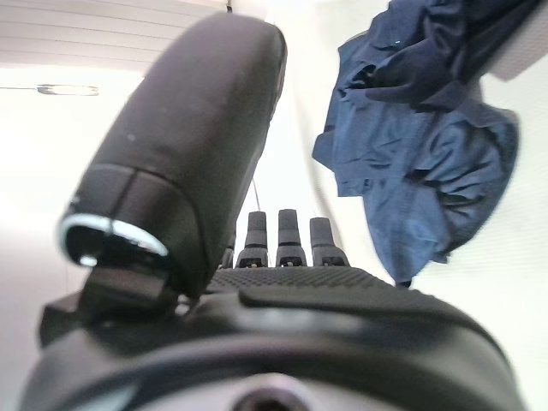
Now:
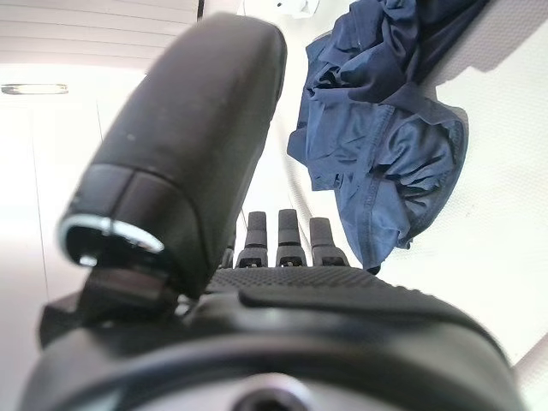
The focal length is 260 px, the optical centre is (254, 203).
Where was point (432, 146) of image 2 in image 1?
[479, 151]
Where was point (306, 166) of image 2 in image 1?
[333, 171]
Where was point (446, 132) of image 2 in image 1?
[495, 136]
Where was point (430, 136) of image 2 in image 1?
[476, 140]
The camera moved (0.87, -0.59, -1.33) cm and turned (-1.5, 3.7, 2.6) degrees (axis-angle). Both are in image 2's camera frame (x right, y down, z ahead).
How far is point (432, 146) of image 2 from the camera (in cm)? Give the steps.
In image 1: (479, 151)
Lens distortion: small
Without the rotation = (479, 151) rotated by (1.5, -3.7, -2.6) degrees = (450, 137)
Shift in x = 450 - 432 = 18 px
Pixels from centre = 450 - 254 = 196 px
Depth = (focal length · move right - pixels from centre · move ahead) / shift = (260 · 0.87 - 196 · (-1.33)) / 18 = (226.2 - (-260.68)) / 18 = 486.88 / 18 = 27.0 cm
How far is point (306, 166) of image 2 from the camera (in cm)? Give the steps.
In image 1: (333, 171)
Lens distortion: small
Without the rotation = (333, 171) rotated by (1.5, -3.7, -2.6) degrees = (314, 162)
Shift in x = 314 - 306 = 8 px, too small to triangulate
Depth ≈ 44.6 cm
